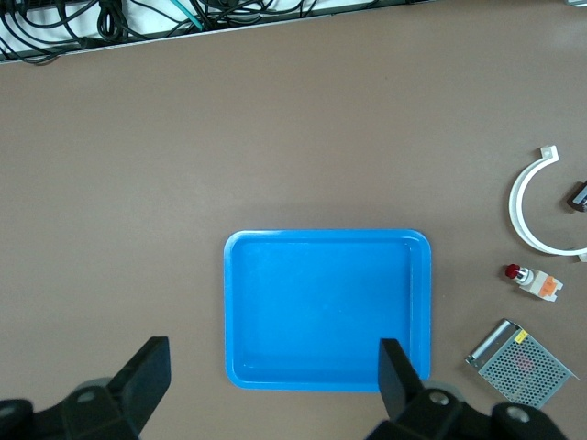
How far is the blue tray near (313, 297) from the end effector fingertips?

44.7 cm.

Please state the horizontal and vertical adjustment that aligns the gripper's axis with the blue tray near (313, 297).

Right by 3.8 cm, down by 10.1 cm.

